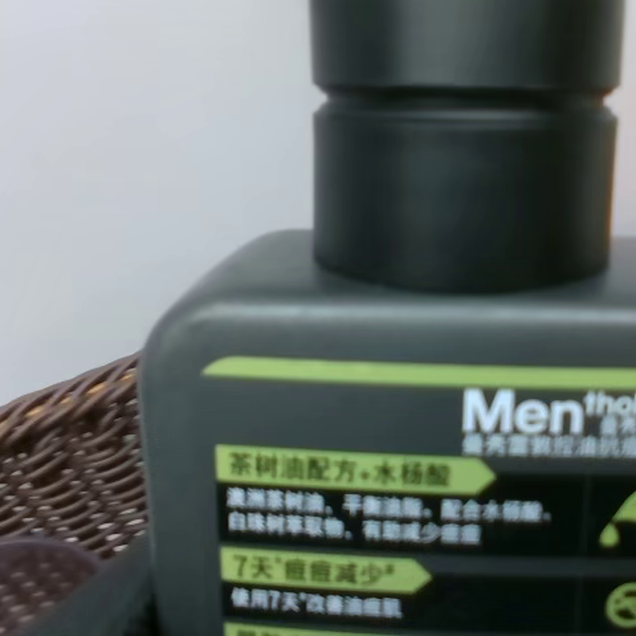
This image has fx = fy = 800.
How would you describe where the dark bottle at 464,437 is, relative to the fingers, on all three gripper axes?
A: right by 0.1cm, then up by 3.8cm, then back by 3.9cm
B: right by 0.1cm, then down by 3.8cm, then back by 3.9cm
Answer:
A
